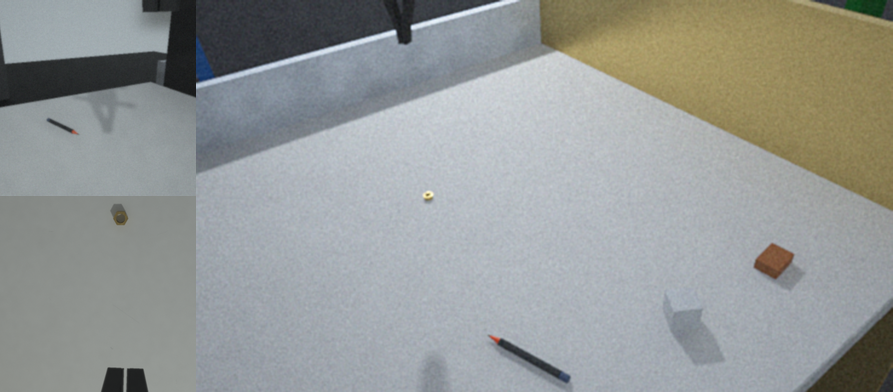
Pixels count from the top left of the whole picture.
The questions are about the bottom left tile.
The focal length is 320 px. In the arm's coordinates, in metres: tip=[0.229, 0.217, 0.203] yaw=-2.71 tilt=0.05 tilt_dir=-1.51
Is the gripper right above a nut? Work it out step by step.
Nut: at (123, 222)
Going straight down, the gripper lands at: (124, 244)
Error right in the picture: about -0.002 m
Error up in the picture: about 0.022 m
Picture right, in the arm's axes = (cos(yaw), sin(yaw)) = (cos(-2.71), sin(-2.71)) = (-0.908, -0.418)
Picture up, in the arm's axes = (-sin(yaw), cos(yaw)) = (0.418, -0.908)
Move = error right * picture right + error up * picture up = -0.002 * (-0.908, -0.418) + 0.022 * (0.418, -0.908) = (0.011, -0.019) m
Goal = tip + move = (0.229, 0.217) + (0.011, -0.019) = (0.240, 0.198) m
Length of the move = sqrt(0.011^2 + (-0.019)^2) = 0.022 m
Lined up (within 0.02 m)? 0.022 >= 0.02, so no
